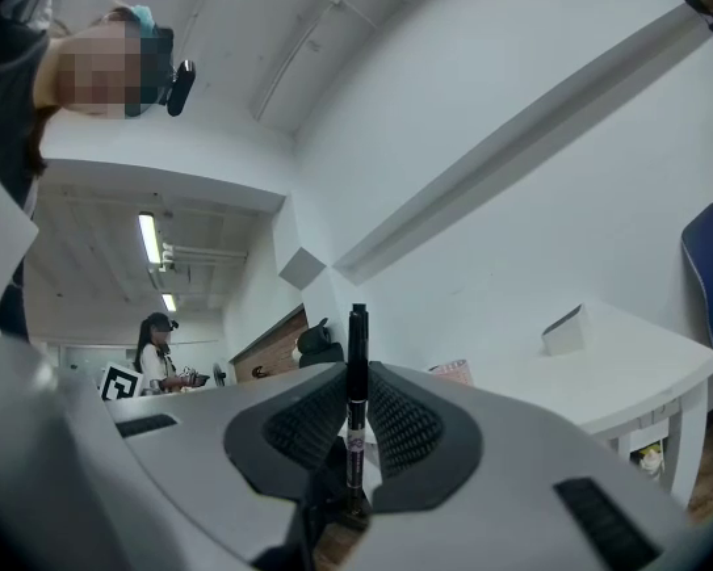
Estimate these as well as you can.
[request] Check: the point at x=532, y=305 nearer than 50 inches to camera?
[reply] yes
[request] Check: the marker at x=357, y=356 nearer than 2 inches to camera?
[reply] no
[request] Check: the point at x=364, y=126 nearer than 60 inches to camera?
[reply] yes
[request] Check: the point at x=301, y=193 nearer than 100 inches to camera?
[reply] yes
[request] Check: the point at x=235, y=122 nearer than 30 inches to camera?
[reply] no
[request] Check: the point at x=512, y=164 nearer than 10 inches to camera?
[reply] no
